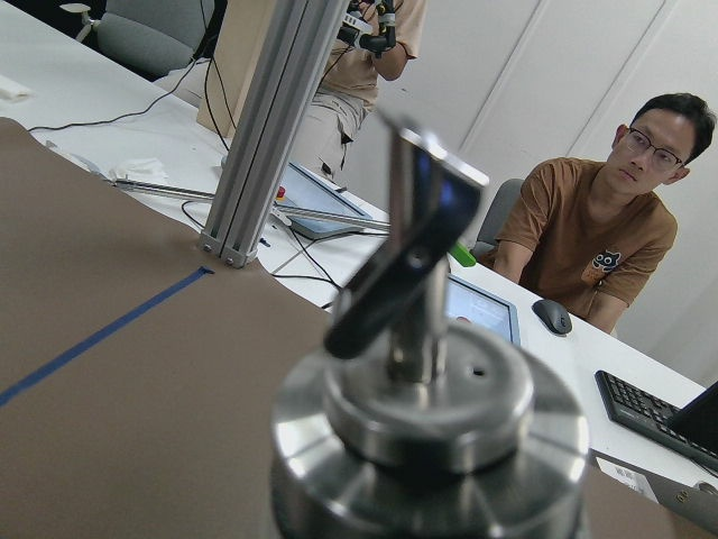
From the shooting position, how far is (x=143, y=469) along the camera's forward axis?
383 mm

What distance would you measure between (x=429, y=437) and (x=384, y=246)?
5.8 cm

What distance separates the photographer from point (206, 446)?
0.42 m

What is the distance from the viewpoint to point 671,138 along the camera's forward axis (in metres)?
1.26

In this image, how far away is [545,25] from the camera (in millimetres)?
2137

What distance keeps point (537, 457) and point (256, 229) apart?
0.50 meters

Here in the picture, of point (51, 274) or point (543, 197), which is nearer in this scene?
point (51, 274)

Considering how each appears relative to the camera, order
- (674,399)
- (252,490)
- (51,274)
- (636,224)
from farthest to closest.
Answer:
(636,224) → (674,399) → (51,274) → (252,490)

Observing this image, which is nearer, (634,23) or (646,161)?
(646,161)

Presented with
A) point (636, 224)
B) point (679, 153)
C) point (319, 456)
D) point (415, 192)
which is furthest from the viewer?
point (636, 224)

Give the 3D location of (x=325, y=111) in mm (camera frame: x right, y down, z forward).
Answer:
(-102, -462, 1537)

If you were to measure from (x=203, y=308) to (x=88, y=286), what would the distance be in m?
0.11

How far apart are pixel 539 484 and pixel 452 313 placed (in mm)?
804

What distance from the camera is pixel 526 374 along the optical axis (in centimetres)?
17.5

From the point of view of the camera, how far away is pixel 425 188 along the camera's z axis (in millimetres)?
142

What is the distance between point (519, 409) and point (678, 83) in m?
2.39

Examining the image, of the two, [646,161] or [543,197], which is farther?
[543,197]

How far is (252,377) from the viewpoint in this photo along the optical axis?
1.661 feet

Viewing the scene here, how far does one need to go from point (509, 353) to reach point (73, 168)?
68.3 centimetres

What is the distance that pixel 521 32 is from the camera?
2.17 m

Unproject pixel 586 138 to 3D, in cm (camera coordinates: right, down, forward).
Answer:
(97.0, -55.5, 222.9)

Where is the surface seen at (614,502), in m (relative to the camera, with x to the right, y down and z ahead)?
(0.282, 0.261, 0.575)

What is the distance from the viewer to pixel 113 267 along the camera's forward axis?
0.56 metres
